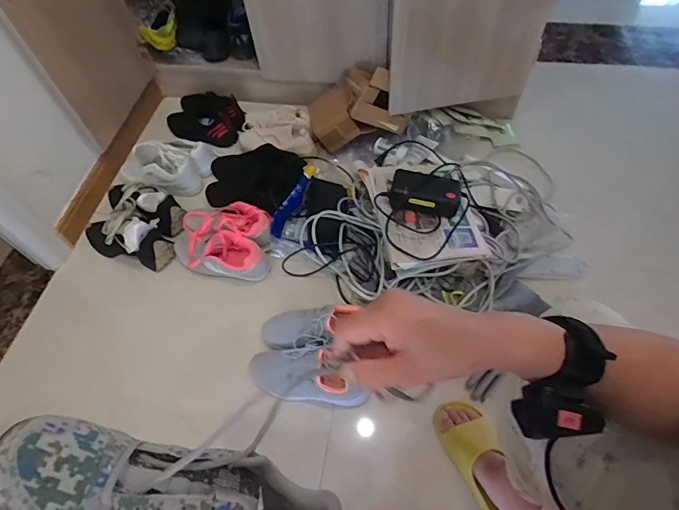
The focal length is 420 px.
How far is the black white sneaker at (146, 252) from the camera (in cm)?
105.5
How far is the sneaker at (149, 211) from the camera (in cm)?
110.3
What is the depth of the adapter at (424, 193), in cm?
93.8
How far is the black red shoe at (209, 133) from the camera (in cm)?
131.2
